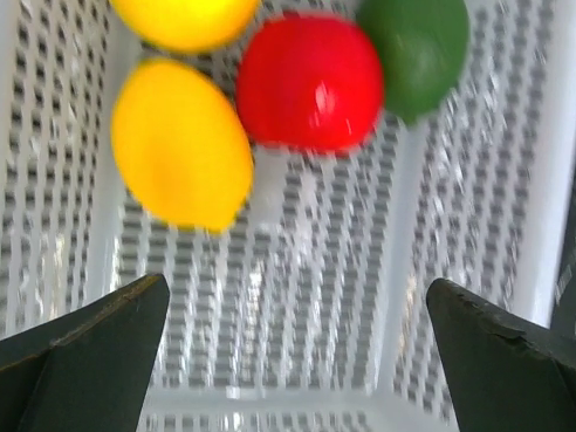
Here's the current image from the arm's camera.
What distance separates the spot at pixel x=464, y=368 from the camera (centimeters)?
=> 11.7
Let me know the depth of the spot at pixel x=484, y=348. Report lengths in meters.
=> 0.104
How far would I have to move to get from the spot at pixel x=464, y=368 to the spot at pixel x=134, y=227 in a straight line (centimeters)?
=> 21.1
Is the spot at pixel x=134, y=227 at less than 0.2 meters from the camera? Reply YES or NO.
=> NO
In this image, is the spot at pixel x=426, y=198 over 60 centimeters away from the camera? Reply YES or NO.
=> NO
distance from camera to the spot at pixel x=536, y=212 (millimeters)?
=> 226
